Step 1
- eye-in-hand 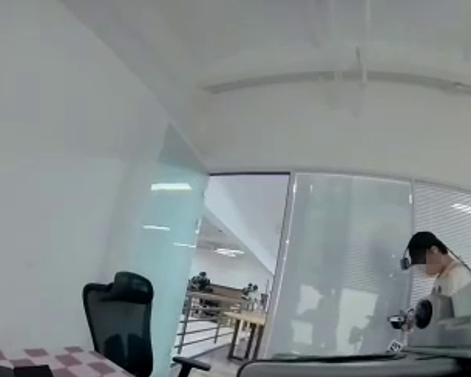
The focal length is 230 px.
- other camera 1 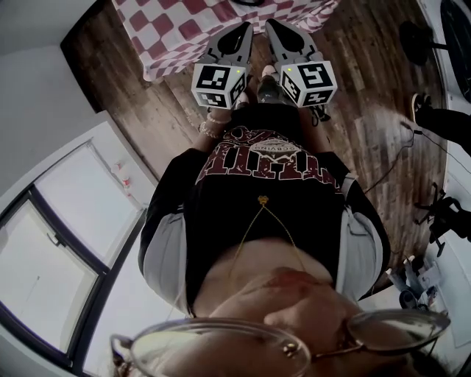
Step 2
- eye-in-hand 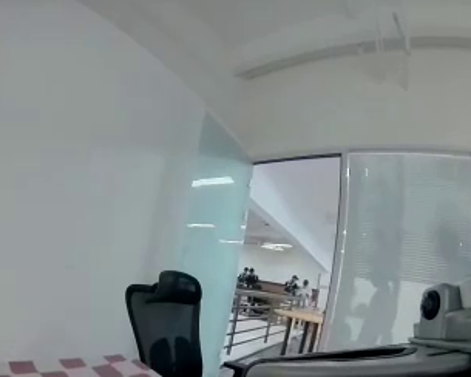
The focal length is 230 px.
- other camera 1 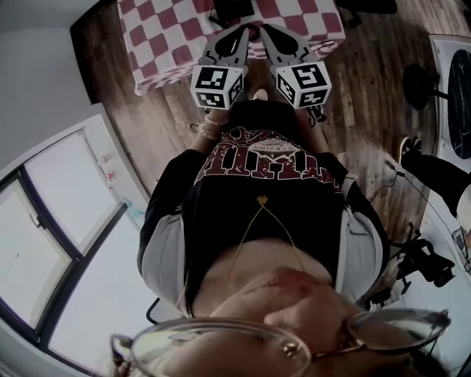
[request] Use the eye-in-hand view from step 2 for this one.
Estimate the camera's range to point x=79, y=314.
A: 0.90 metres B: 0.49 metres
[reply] A
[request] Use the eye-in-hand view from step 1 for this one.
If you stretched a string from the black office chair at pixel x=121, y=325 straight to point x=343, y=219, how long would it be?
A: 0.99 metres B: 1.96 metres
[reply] B
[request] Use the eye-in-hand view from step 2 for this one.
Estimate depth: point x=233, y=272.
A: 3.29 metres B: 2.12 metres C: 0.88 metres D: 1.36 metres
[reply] B
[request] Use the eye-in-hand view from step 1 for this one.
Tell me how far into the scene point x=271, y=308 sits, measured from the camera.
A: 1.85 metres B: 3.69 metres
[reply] A
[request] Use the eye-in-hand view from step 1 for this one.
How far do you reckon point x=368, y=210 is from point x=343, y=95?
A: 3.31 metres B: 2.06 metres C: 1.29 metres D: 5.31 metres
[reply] C
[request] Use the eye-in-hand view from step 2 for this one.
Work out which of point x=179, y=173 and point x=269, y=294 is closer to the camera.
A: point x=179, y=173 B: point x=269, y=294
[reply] A
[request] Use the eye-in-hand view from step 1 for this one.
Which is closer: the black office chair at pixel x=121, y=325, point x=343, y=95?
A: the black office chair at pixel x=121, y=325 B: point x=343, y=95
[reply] A
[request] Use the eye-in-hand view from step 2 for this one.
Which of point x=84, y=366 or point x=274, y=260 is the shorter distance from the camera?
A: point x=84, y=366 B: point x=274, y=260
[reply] A
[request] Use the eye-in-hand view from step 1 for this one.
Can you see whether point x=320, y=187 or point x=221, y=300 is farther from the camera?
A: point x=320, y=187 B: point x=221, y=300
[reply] B
